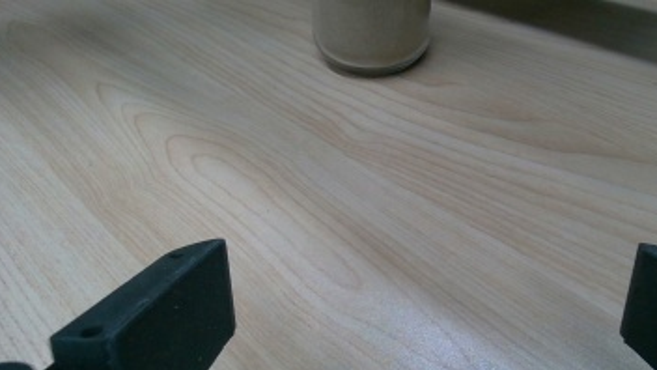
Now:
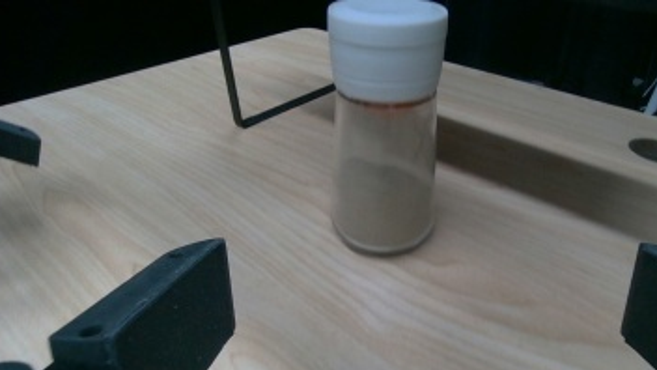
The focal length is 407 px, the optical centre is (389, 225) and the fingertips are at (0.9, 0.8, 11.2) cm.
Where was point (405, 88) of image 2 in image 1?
out of view
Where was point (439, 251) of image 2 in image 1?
[434, 74]
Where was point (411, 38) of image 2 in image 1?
out of view
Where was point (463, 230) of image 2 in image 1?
[464, 57]
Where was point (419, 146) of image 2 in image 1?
out of view
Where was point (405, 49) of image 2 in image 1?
out of view
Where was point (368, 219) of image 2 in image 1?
[350, 33]
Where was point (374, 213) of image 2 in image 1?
[356, 27]
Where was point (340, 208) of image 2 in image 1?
[320, 23]
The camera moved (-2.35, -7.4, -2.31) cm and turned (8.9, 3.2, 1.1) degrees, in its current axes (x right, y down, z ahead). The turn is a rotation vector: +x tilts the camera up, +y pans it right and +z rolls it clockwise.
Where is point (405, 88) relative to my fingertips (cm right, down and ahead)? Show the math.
Match in image 1: out of view, so can't triangulate
Depth by eye ≈ 22.9 cm
Right of the camera = (x − centre x) × depth / focal length = (405 − 389) × 22.9 / 407 = 0.9 cm
Down from the camera = (y − centre y) × depth / focal length = (88 − 225) × 22.9 / 407 = -7.7 cm
Offset = (right, down, depth) − fingertips = (0.9, -7.7, 22.9) − (0.9, 0.8, 11.2) = (0.0, -8.5, 11.7) cm
Is that point where the fingertips would close? no
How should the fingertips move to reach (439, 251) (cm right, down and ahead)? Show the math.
Match in image 1: (434, 74)
Lens distortion: small
Corrected for the turn = (434, 74) rotated by (-8.9, -3.2, -1.1) degrees = (407, 142)
Shift in y = 142 − 251 = -109 px
Pixels from centre = 142 − 225 = -83 px
Depth = (focal length × move down − pixels from centre × move ahead) / shift = (407 × (-7.4) − (-83) × (-2.31)) / (-109) = (-3011.8 − 191.73) / (-109) = -3203.53 / (-109) = 29.4 cm
Right of the camera = (x − centre x) × depth / focal length = (439 − 389) × 29.4 / 407 = 3.6 cm
Down from the camera = (y − centre y) × depth / focal length = (251 − 225) × 29.4 / 407 = 1.9 cm
Offset = (right, down, depth) − fingertips = (3.6, 1.9, 29.4) − (0.9, 0.8, 11.2) = (2.7, 1.1, 18.2) cm
Is that point where the fingertips would close? no
